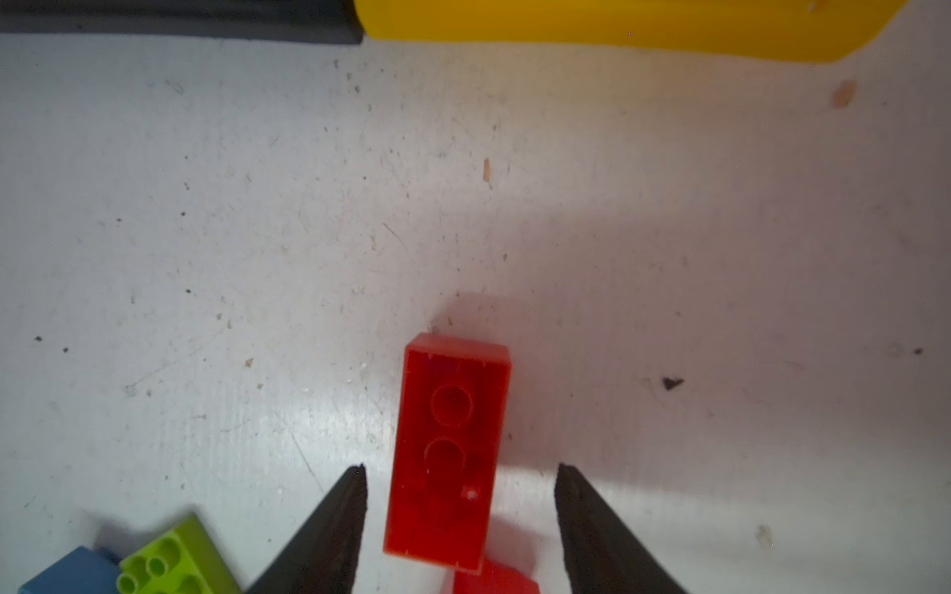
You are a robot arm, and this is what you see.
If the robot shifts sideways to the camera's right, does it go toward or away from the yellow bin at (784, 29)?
Toward
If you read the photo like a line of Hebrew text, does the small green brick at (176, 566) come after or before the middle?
After
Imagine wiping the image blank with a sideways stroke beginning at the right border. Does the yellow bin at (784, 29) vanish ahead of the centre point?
Yes
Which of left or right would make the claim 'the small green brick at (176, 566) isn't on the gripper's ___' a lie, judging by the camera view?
Left
